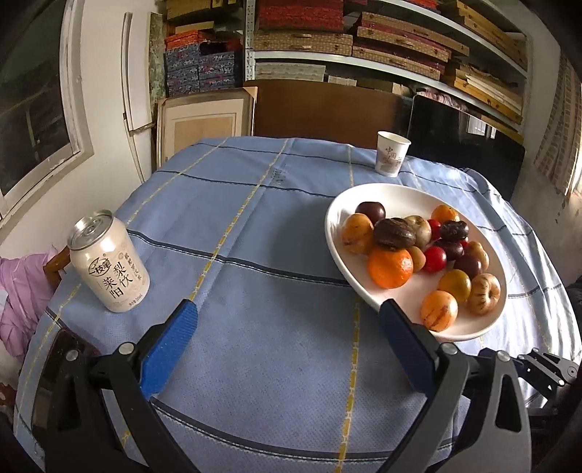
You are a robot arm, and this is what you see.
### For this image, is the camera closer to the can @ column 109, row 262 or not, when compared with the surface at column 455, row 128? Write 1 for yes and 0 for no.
1

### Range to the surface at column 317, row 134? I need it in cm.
116.5 centimetres

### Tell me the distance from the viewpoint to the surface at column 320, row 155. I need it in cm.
48.3 centimetres

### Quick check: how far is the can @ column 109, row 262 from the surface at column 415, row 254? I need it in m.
0.296 metres

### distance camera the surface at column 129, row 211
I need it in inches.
11.4 inches

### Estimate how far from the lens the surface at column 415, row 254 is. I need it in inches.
8.5 inches

